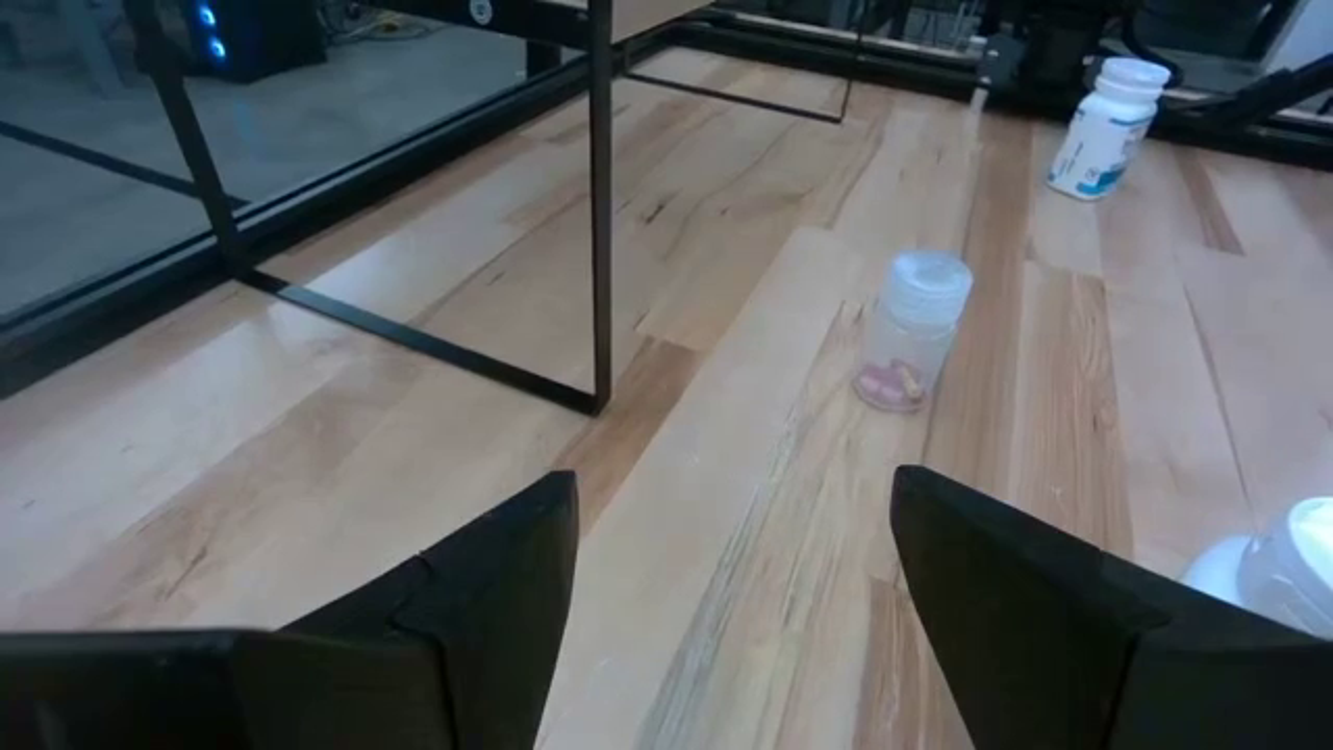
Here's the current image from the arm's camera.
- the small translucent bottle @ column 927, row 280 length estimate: 7 cm.
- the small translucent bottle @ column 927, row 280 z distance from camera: 26 cm.
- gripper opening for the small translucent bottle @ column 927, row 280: 3 cm.
